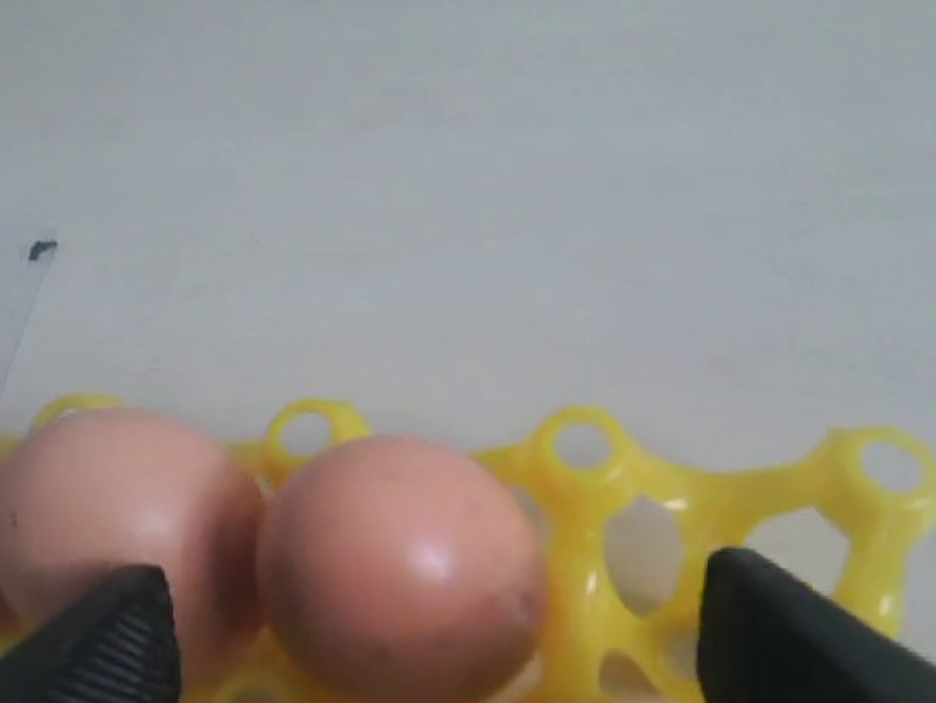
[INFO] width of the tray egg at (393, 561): 44 millimetres
